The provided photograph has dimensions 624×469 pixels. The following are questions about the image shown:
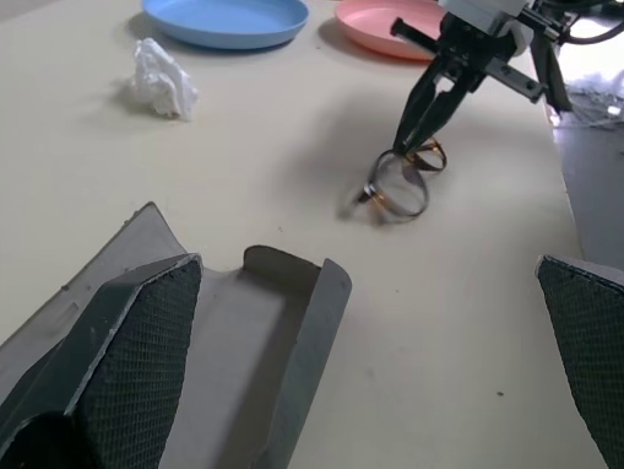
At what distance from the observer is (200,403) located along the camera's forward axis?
20.6cm

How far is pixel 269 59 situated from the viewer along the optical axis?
1.666ft

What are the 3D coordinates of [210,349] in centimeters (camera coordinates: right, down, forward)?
(-4.7, 5.3, 22.6)

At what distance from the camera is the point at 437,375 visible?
226mm

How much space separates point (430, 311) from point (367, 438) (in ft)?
0.268

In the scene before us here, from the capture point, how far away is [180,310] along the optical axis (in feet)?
0.302

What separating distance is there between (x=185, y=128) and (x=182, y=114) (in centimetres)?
1.6

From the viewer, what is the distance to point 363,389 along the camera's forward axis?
217 millimetres

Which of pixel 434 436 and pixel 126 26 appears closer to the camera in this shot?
pixel 434 436

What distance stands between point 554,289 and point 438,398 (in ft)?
0.446

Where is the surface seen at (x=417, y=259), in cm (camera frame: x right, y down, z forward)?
(6.3, 1.5, 28.7)

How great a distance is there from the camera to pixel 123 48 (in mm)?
499

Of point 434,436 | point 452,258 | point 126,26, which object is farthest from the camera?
point 126,26

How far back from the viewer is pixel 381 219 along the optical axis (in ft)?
1.029

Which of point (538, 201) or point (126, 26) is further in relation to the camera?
point (126, 26)

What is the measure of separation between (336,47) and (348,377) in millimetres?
438

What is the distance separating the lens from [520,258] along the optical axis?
295 millimetres

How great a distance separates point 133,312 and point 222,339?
6.45 inches

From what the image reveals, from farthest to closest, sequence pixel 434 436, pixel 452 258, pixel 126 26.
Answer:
pixel 126 26 > pixel 452 258 > pixel 434 436

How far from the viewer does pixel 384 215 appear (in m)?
0.317

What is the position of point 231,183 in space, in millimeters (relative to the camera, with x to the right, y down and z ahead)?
(-55, -35, 331)

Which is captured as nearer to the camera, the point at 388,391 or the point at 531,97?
the point at 388,391

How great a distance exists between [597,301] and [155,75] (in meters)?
0.375
